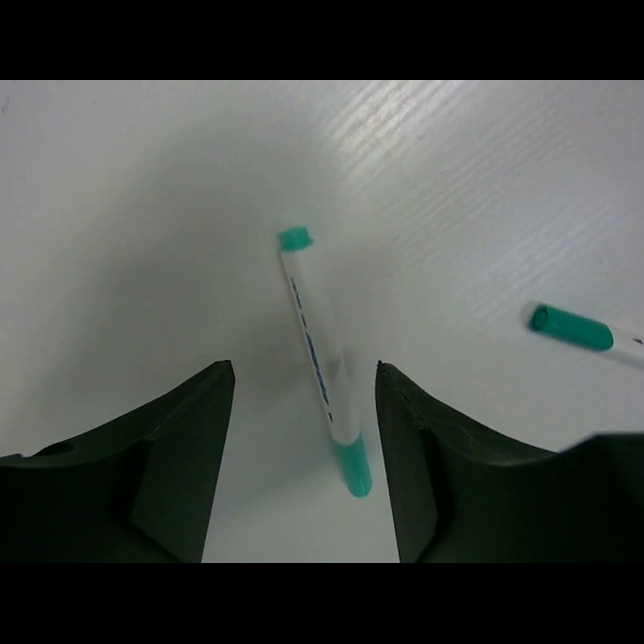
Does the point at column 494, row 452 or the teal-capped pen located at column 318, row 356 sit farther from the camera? the teal-capped pen located at column 318, row 356
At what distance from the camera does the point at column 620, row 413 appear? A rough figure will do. 19 cm
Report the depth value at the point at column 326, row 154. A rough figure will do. 15 cm
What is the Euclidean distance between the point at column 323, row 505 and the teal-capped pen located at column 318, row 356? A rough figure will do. 8 cm
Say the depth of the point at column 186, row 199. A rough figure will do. 15 cm
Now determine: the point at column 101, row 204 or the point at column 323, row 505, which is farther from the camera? the point at column 323, row 505
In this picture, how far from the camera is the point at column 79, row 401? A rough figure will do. 18 cm
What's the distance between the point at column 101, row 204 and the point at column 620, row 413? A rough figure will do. 24 cm
